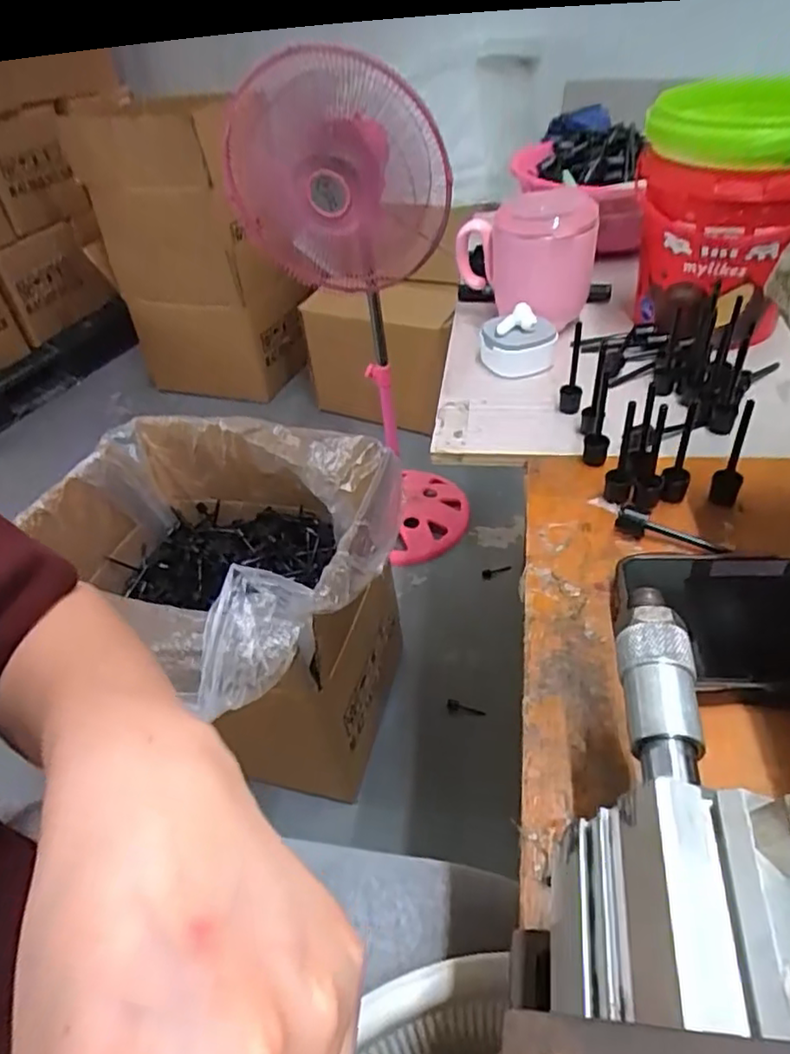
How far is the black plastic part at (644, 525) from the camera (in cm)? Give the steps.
Edge pixels: (618, 509), (725, 554)
Physical size ≈ 6.1 cm
Size in the image = √((725 − 618)² + (554 − 509)²) = 116 px
Focal length ≈ 640 px
Distance from the camera = focal length × physical size ÷ size in the image = 640 × 6.1 ÷ 116 = 33.7 cm
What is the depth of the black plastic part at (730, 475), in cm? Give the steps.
Edge pixels: (754, 400), (714, 506)
Physical size ≈ 6.0 cm
Size in the image = √((754 − 714)² + (506 − 400)²) = 113 px
Distance from the camera = focal length × physical size ÷ size in the image = 640 × 6.0 ÷ 113 = 34.0 cm
